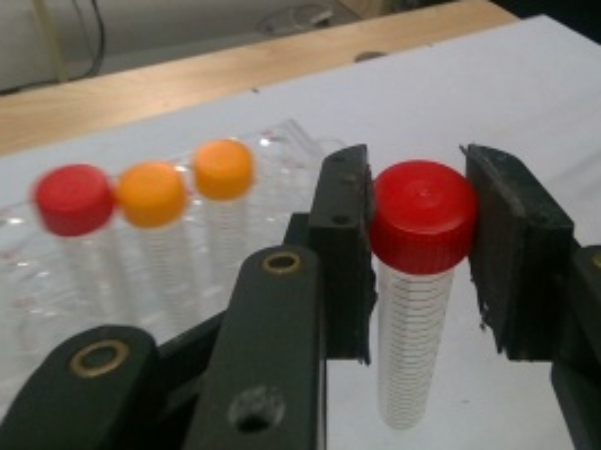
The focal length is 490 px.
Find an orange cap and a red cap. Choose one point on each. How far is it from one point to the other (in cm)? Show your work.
Orange cap: at (221, 165), depth ≈ 16.4 cm
Red cap: at (424, 217), depth ≈ 9.6 cm
Difference across the image ≈ 6.1 cm
Depth difference = 16.4 - 9.6 = 6.8 cm
Straight-line distance = √(difference across the image² + depth difference²) = √(6.1² + 6.8²) = 9.1 cm
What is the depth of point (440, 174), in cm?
10.9
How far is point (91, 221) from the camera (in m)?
0.141
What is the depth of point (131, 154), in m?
0.334
